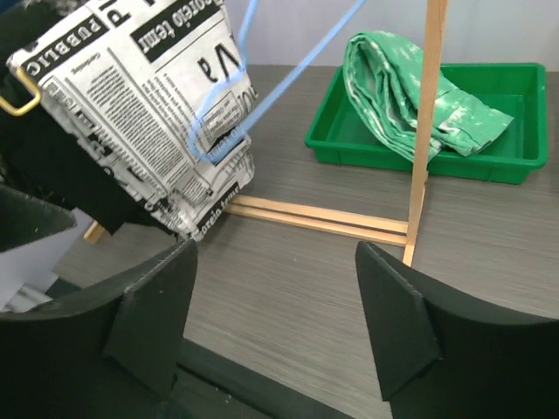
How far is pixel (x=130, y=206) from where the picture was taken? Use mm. 439 millimetres
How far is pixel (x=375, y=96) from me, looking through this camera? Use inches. 21.6 inches
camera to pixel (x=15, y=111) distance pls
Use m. 0.319 metres
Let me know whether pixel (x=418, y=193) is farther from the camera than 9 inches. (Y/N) Y
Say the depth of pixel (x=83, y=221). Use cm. 72.1 centimetres
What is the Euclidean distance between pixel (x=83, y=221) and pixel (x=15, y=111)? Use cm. 45.2 centimetres
